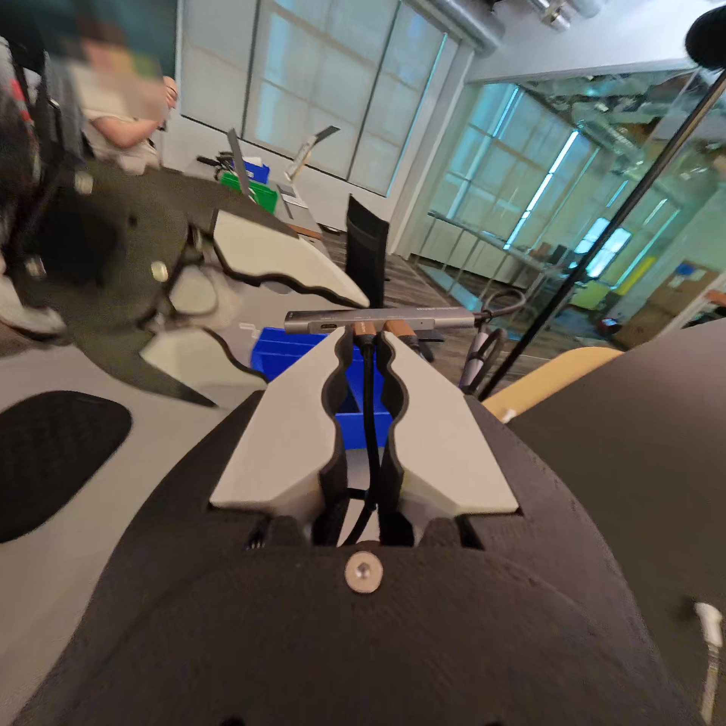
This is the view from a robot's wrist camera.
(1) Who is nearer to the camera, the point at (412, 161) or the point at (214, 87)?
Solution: The point at (214, 87)
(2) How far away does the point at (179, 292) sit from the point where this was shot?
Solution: 15.7cm
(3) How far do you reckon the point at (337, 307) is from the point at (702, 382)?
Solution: 90.7cm
